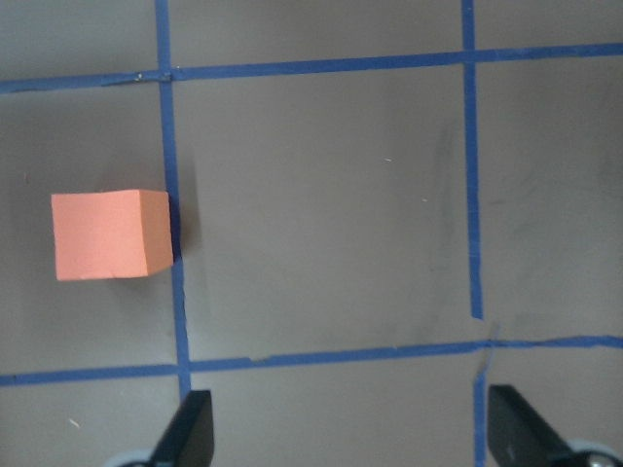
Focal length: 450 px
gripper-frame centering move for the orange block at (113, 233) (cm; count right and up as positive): -14.9, 4.4
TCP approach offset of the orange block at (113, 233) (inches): 6.0
